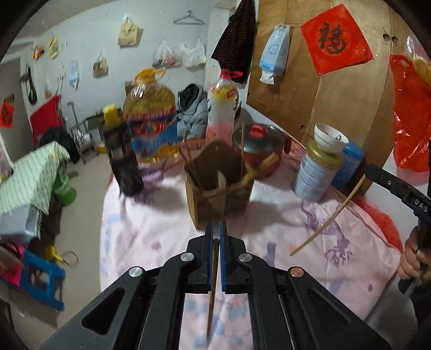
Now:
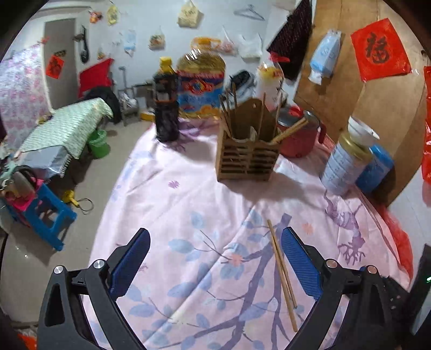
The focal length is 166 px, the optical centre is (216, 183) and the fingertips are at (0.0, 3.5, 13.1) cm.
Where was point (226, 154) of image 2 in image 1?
[200, 208]
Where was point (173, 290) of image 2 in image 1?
[195, 343]
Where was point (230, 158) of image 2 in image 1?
[203, 209]
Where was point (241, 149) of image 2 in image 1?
[214, 199]
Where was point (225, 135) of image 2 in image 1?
[194, 192]
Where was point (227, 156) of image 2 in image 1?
[200, 208]
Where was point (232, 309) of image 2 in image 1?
[249, 341]
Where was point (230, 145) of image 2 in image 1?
[202, 200]
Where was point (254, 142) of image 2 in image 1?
[224, 189]
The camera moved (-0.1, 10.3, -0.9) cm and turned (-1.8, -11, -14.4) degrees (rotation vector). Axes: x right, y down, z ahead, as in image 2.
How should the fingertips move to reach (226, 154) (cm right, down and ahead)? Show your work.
In image 1: (200, 208)
Lens distortion: small
Without the rotation = (200, 208) rotated by (1.8, 11, 14.4) degrees = (227, 202)
Shift in y = 202 - 154 = 48 px
Pixels from centre = 202 - 183 = 19 px
Depth = (focal length · move down - pixels from centre · move ahead) / shift = (166 · 10.3 - 19 · (-0.9)) / 48 = (1709.8 - (-17.1)) / 48 = 1726.9 / 48 = 36.0 cm
Right of the camera = (x - centre x) · depth / focal length = (226 - 216) · 36.0 / 166 = 2.2 cm
Down from the camera = (y - centre y) · depth / focal length = (154 - 183) · 36.0 / 166 = -6.3 cm
From the fingertips = (right, down, depth) - fingertips = (2.2, -6.3, 36.0) - (0.0, 3.5, 13.1) = (2.2, -9.8, 22.9) cm
Between the fingers? no
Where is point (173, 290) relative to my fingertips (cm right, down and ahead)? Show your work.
In image 1: (195, 343)
Lens distortion: too large to triangulate
Depth by eye ≈ 23.3 cm
Right of the camera ≈ -7.3 cm
Down from the camera ≈ 18.3 cm
From the fingertips = (right, down, depth) - fingertips = (-7.3, 18.3, 23.3) - (0.0, 3.5, 13.1) = (-7.3, 14.8, 10.2) cm
Between the fingers? no
